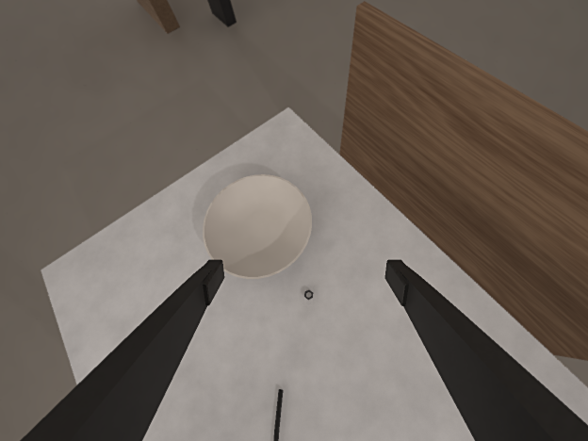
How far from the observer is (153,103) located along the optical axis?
5.107 ft

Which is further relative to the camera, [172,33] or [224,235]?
[172,33]

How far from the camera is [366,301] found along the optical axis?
37.2 centimetres

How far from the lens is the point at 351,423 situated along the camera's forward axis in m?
0.32

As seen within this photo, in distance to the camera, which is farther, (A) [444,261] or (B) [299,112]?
(B) [299,112]

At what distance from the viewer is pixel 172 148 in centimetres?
140.6

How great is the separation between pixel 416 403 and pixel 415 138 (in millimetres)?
490

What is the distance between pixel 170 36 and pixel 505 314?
2.40m

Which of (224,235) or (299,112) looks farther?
(299,112)

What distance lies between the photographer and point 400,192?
715mm

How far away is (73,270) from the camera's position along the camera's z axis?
44.0 centimetres

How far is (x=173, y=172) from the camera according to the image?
1.34 metres

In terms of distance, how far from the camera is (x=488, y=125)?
395mm

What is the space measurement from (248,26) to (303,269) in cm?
201.9

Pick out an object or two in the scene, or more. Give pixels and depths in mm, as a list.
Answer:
- bowl (257, 226): 430 mm

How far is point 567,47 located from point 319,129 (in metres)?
1.52

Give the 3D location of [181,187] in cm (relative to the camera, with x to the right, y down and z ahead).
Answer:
(-22.0, -6.6, 48.1)

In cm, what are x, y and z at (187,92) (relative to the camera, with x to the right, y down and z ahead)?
(-67.3, -81.5, 155.9)
